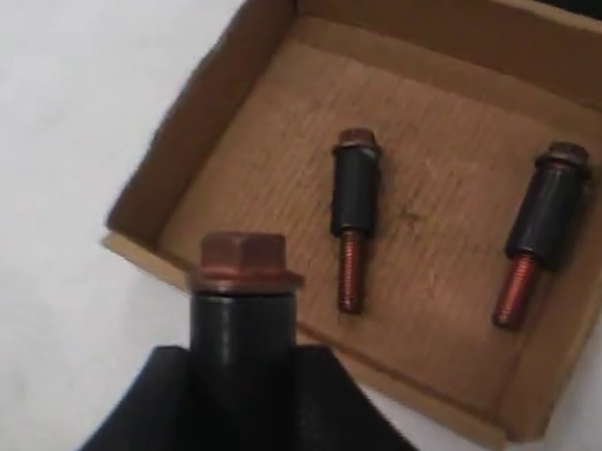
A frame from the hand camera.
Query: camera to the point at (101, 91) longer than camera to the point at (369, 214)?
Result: yes
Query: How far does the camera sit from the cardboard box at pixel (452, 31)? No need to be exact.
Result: about 12 inches
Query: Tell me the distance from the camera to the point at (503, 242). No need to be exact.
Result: about 11 inches
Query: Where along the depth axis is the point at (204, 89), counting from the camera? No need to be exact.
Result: about 11 inches
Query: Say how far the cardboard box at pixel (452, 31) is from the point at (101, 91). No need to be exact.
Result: about 6 inches
